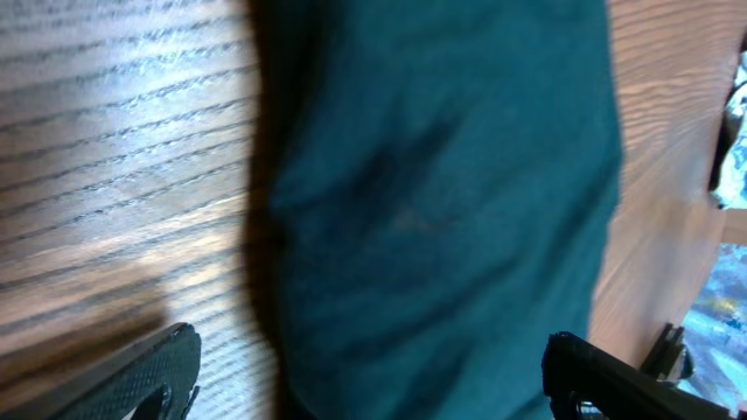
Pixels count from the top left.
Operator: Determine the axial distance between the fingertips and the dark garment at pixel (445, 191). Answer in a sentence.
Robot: In the pointing direction, the distance still to close between the jaws and the dark garment at pixel (445, 191) is 0.039 m.
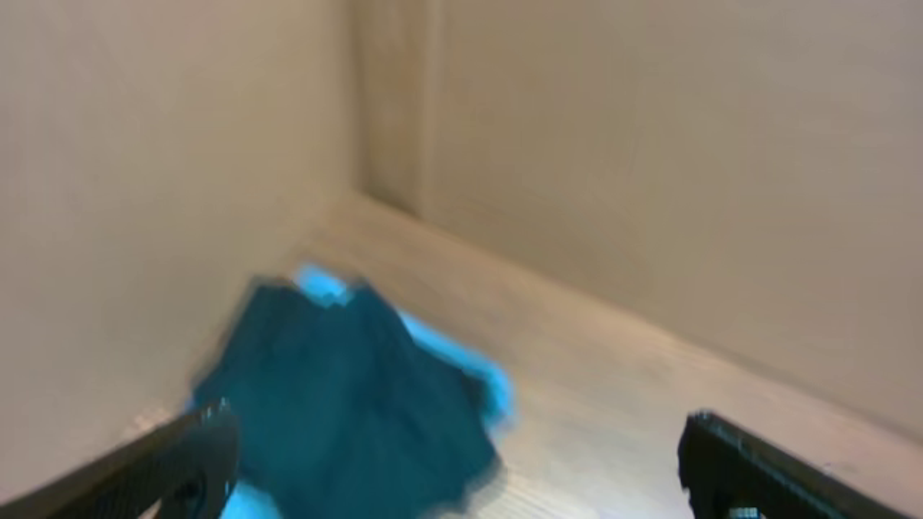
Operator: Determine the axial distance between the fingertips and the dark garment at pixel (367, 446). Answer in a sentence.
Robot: In the pointing direction, the distance still to close between the jaws and the dark garment at pixel (367, 446) is 0.212 m.
